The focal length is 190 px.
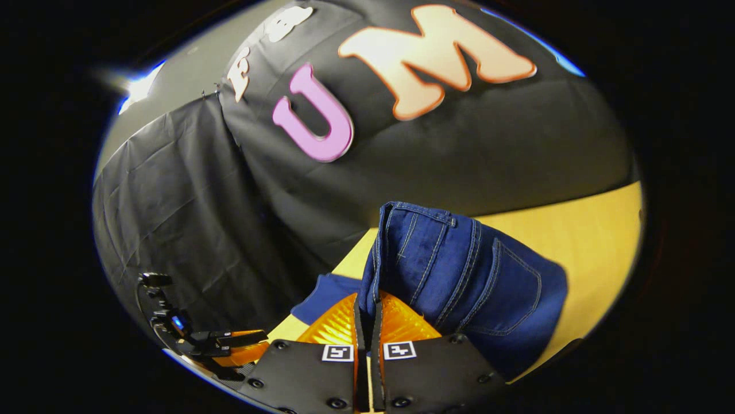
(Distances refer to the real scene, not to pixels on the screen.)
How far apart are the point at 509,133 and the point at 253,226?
3.493 feet

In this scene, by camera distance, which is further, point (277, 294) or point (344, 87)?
point (277, 294)

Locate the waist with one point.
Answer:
(425, 241)

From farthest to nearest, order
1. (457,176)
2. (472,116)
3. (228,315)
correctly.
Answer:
(228,315) > (457,176) > (472,116)

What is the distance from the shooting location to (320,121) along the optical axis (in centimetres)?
42.5

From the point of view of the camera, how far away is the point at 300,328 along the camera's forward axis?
430 mm

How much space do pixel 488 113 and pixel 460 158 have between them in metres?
0.142

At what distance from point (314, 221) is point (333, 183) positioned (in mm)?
254

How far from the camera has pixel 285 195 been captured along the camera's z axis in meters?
0.727

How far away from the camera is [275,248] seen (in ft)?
2.947

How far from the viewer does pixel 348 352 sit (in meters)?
0.063

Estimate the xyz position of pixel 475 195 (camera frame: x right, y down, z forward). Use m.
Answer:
(0.285, -0.084, 0.412)

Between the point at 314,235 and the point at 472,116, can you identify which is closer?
the point at 472,116

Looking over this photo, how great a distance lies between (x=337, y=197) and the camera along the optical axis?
2.057 feet

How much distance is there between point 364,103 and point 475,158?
11.19 inches

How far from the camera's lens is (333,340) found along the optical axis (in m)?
0.078

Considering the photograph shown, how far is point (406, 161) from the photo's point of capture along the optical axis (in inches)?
16.98

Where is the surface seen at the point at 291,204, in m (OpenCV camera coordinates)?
(-0.296, -0.099, 0.750)
